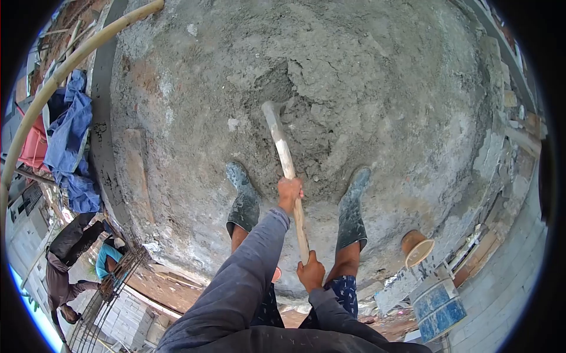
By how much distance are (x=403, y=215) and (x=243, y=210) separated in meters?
1.03

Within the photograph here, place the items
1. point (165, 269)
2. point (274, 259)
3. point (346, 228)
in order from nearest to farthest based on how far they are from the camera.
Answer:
point (274, 259)
point (346, 228)
point (165, 269)

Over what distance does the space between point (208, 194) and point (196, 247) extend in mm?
628

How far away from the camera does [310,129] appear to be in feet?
2.15

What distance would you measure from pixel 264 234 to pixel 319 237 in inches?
31.90

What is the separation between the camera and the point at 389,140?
0.79 m

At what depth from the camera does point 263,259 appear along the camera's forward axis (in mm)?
376

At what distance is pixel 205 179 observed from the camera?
1.01 m

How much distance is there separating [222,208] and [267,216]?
0.72 meters

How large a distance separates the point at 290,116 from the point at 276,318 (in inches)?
28.68

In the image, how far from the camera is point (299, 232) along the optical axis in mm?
582

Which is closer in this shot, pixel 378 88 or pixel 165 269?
pixel 378 88

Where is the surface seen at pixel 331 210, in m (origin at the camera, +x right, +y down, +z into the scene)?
(0.318, 0.170, 1.026)

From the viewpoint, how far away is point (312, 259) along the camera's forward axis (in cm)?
55.0

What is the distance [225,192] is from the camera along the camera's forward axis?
1.05 m

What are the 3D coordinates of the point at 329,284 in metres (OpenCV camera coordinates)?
(0.184, 0.363, 0.543)

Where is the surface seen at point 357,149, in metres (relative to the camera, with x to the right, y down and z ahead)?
(0.379, -0.154, 0.792)

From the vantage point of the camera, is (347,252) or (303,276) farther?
(347,252)

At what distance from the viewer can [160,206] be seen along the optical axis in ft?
3.83

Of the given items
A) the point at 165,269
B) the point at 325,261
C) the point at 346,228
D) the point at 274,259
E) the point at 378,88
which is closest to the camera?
the point at 274,259

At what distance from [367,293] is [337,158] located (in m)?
1.49

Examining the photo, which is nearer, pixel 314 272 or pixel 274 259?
pixel 274 259

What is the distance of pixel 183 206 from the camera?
1.14 metres
